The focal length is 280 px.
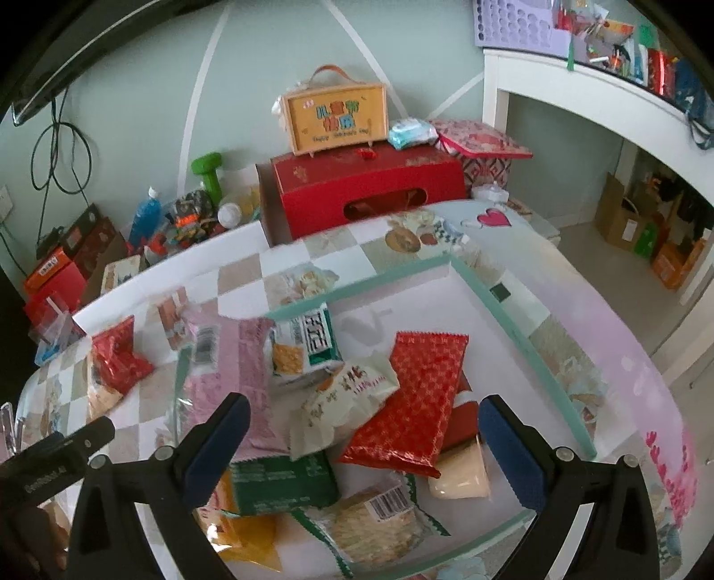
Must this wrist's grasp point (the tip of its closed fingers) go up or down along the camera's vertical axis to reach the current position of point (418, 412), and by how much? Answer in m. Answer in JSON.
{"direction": "down", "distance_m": 0.024}

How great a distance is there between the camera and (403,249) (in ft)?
1.041

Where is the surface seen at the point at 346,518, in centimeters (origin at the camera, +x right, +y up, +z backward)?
(-0.9, -12.0, -12.9)

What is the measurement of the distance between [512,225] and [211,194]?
0.580 meters

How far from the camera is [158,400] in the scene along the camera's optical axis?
223 mm

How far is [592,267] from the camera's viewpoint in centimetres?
90.0

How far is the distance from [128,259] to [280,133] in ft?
1.380

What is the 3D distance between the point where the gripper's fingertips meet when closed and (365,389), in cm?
3.0

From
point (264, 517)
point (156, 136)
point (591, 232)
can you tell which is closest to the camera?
point (264, 517)

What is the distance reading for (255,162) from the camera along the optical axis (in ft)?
1.725

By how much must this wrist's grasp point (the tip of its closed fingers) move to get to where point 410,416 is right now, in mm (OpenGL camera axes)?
(29, -26, -29)

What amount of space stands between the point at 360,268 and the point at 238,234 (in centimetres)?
18.1

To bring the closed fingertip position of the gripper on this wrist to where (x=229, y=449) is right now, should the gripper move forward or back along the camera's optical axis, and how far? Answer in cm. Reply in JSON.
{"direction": "back", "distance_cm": 4.9}

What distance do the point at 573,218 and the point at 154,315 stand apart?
1.637m

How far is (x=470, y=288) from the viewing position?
249mm

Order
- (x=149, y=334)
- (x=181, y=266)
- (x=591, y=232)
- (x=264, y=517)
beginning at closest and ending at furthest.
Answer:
(x=264, y=517) < (x=149, y=334) < (x=181, y=266) < (x=591, y=232)

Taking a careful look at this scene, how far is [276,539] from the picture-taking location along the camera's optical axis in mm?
143

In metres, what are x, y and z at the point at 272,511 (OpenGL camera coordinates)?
(-0.050, -0.109, -0.119)

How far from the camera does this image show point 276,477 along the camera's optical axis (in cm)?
13.5

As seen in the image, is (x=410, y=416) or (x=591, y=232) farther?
(x=591, y=232)

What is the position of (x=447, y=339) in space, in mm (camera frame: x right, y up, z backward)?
(63, -18, -197)

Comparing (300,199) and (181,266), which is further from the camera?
(300,199)

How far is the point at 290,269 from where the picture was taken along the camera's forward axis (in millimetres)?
314

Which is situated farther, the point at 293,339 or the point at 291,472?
the point at 293,339

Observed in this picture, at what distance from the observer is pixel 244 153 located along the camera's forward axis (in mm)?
501

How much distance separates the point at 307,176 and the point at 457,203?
24.8cm

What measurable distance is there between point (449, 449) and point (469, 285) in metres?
0.155
